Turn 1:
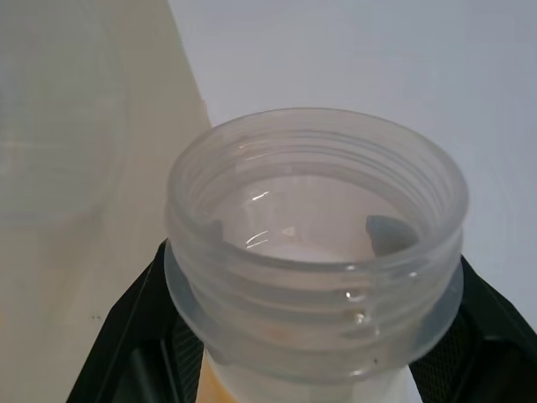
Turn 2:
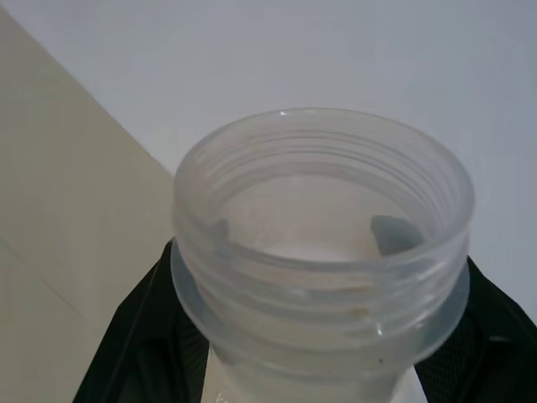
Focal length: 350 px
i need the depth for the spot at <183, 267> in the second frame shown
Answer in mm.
70
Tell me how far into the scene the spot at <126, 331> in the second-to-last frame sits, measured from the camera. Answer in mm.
62
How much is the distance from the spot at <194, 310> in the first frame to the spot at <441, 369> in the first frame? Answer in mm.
49
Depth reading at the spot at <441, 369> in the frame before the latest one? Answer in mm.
68
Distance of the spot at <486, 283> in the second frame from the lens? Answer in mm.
72
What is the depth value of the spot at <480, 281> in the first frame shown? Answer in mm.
71
